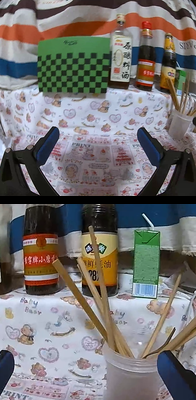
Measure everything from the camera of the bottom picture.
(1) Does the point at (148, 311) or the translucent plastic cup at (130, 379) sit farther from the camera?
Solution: My answer is the point at (148, 311).
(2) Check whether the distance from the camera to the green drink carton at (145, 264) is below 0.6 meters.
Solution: yep
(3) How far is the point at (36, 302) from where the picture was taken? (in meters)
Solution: About 0.251 meters.
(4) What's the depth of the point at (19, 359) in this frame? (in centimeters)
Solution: Estimated at 27.6 centimeters.
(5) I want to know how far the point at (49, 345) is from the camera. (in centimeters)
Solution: Roughly 27.1 centimeters.
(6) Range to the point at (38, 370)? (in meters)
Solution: 0.283 meters or so.
